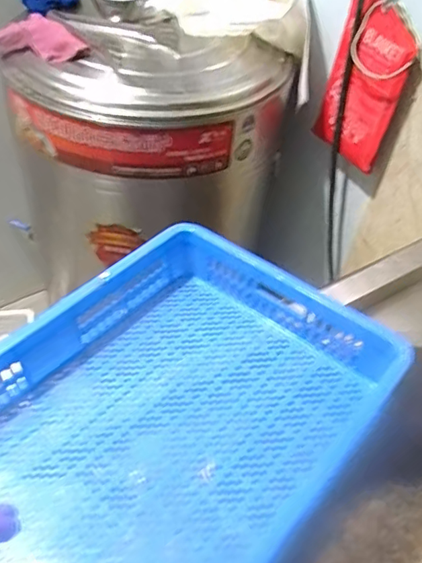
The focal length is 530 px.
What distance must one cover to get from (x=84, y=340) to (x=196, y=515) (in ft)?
1.005

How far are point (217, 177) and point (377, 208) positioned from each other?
0.394 m

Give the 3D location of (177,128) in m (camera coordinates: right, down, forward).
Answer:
(-0.064, -0.290, 1.006)

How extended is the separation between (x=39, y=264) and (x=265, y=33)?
1.014m

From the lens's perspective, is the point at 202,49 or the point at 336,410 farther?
the point at 202,49

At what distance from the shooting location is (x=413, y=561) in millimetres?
778

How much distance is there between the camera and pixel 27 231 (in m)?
1.662

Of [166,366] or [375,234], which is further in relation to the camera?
[375,234]

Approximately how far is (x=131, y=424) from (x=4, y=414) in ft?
0.572

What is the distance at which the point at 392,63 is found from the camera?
1.097 m

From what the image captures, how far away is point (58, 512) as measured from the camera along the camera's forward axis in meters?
0.607

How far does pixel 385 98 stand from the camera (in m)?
1.138

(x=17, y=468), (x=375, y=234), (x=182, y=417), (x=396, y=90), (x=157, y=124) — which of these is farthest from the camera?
(x=375, y=234)

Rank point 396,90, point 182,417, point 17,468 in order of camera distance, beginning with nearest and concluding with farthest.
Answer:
point 17,468
point 182,417
point 396,90

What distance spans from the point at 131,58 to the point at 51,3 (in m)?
0.384

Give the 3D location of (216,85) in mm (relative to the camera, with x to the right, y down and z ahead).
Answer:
(10, -393, 1067)

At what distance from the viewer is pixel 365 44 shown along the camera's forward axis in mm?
1128

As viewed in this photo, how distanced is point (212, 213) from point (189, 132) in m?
0.400

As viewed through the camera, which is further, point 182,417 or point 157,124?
point 157,124

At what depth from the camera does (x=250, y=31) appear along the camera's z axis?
3.869 ft

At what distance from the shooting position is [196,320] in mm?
837

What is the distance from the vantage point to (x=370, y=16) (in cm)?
112.6

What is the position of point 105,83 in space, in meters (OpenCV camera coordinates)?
(-0.208, -0.388, 1.039)
